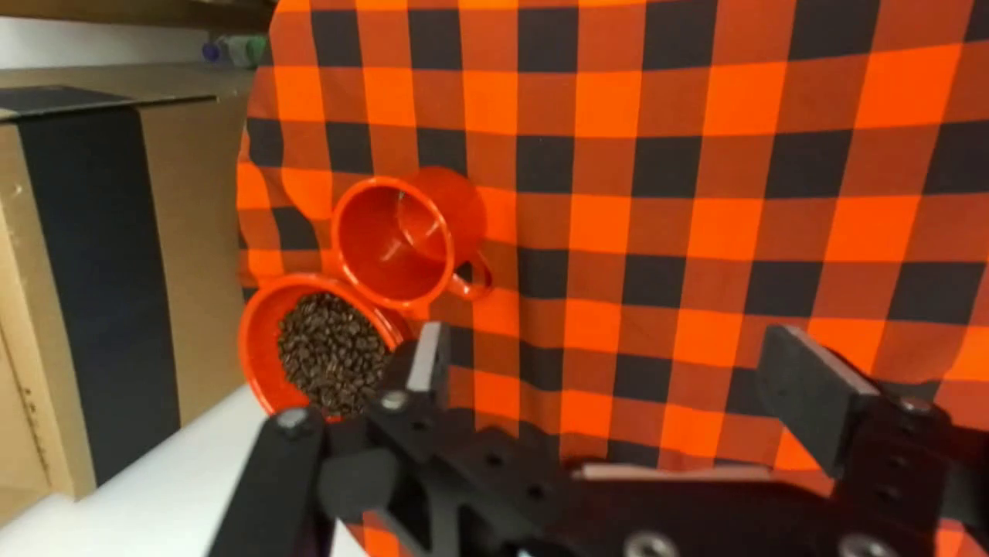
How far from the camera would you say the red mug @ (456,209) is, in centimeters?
Close to 37.7 cm.

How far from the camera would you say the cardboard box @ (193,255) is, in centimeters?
Close to 61.0 cm.

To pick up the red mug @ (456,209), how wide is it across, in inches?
I'd estimate 4.2 in.

